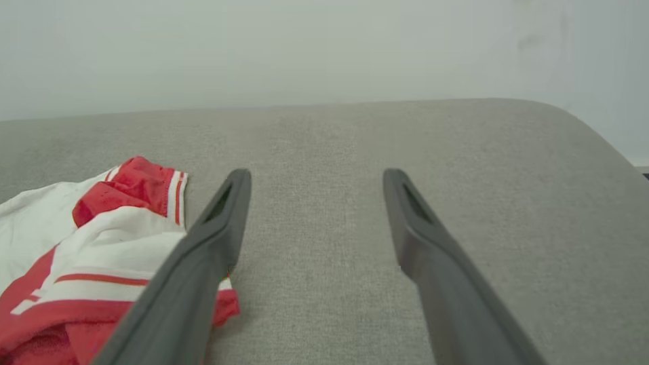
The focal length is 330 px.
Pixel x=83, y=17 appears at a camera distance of 56 cm.
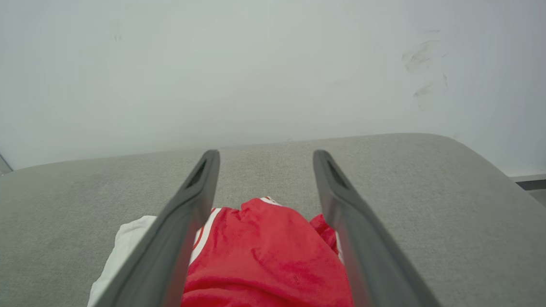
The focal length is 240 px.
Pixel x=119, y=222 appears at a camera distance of 33 cm.
